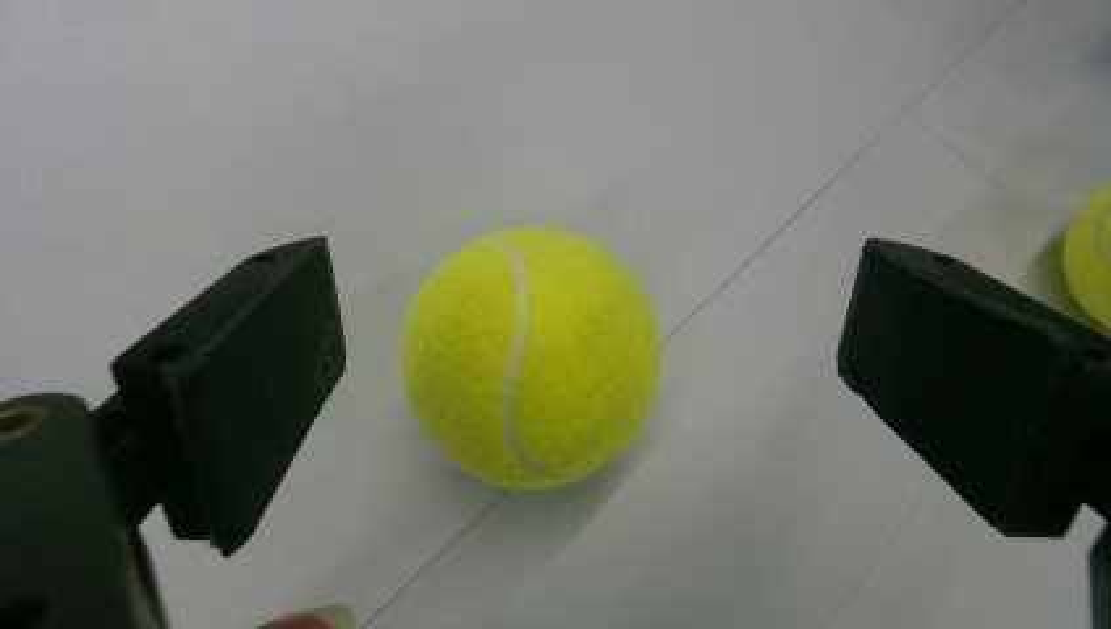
Looking at the picture, what's the actual width of the tennis ball at 530,355? Give it in centimetres. Round it.
6 centimeters.
distance camera the tennis ball at 530,355
Give it in centimetres. Round it.
12 centimeters.
